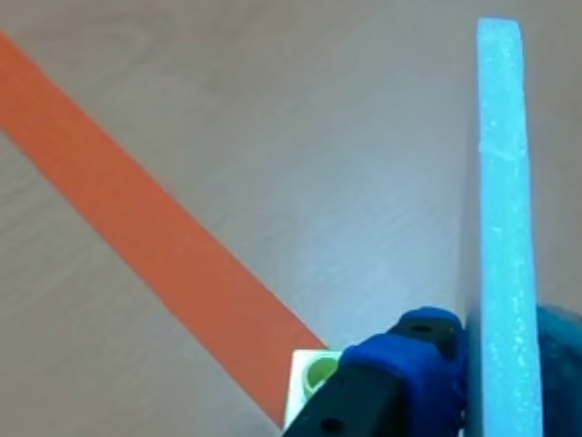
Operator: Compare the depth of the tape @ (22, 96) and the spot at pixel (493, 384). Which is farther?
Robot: It would be the tape @ (22, 96).
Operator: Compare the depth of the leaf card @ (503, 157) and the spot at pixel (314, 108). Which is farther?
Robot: It would be the spot at pixel (314, 108).
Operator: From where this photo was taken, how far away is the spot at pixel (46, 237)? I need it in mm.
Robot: Approximately 194mm.
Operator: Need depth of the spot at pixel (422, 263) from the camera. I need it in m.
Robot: Somewhere near 0.173m.
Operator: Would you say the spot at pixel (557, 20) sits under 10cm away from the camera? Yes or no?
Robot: No.
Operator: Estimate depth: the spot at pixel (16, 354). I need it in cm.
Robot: 17.9cm or so.
